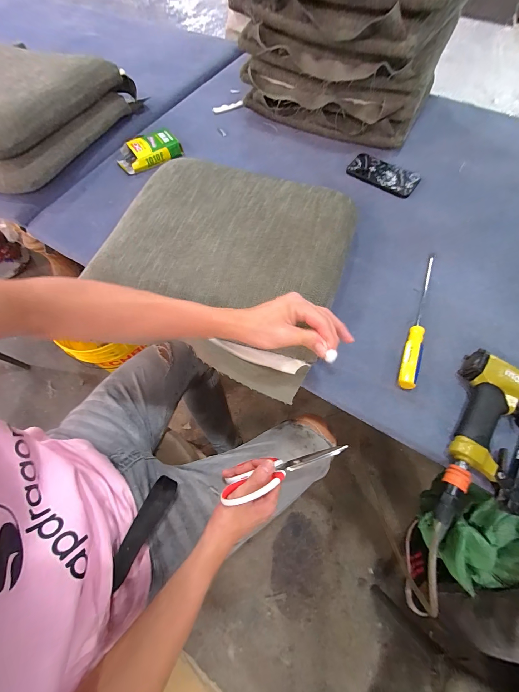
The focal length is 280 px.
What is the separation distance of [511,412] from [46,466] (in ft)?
2.110

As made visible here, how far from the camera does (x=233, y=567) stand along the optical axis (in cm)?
99.3

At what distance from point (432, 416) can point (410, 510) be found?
33.67 inches

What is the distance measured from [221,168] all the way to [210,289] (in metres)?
0.319

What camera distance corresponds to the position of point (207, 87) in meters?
0.866

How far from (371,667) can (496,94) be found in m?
2.042

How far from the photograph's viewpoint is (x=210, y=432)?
0.778 metres

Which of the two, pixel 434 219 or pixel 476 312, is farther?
pixel 434 219

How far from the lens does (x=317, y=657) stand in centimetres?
88.4

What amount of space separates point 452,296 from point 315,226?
0.292m

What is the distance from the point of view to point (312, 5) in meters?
0.538

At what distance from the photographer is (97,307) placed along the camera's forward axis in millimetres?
344

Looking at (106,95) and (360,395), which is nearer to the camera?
(360,395)

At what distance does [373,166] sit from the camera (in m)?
0.686

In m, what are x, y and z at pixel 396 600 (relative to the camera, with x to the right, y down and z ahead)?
(0.453, 0.842, 0.923)

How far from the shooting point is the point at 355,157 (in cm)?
70.5

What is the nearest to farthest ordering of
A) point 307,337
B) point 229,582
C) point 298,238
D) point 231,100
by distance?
point 307,337, point 298,238, point 231,100, point 229,582

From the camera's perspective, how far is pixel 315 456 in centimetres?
41.4

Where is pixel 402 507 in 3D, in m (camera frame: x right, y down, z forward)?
(0.543, 0.614, 1.059)

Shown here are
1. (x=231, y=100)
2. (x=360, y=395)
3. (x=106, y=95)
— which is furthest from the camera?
(x=231, y=100)

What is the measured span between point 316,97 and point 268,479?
0.851m

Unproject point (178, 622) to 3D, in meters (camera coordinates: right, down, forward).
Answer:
(-0.094, 0.321, 0.324)

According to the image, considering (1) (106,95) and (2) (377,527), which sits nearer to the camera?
(1) (106,95)
